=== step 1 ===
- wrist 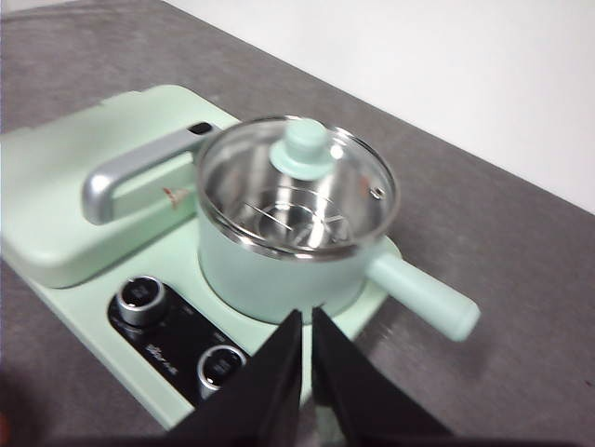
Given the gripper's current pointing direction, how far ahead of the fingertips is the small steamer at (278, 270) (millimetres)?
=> Around 149 mm.
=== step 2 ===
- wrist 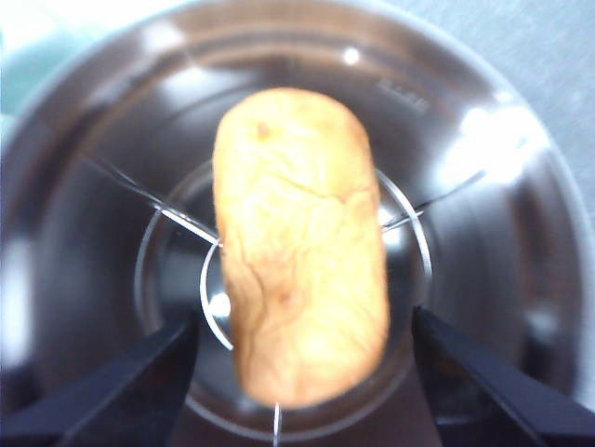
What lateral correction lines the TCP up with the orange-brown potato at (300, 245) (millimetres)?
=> 2 mm to the left.
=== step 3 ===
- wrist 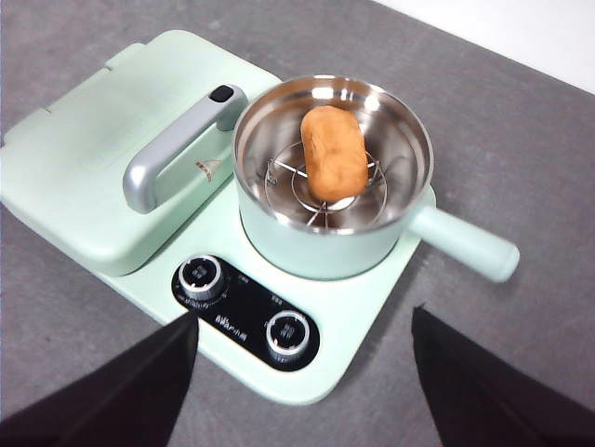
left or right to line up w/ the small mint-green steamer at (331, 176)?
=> Right.
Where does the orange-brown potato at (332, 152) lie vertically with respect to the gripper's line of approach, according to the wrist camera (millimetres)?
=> 5 mm up.
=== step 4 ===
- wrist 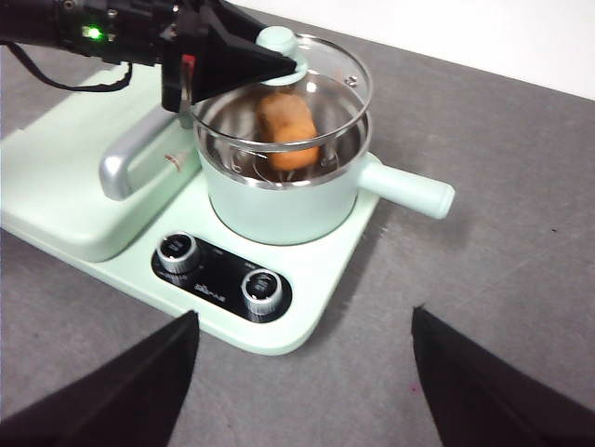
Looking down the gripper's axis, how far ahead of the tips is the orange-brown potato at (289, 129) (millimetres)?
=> Around 265 mm.
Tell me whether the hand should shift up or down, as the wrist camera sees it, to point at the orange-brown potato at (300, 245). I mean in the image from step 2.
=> Up.
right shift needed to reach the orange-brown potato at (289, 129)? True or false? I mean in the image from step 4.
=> False.
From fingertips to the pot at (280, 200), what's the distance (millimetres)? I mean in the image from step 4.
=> Around 222 mm.
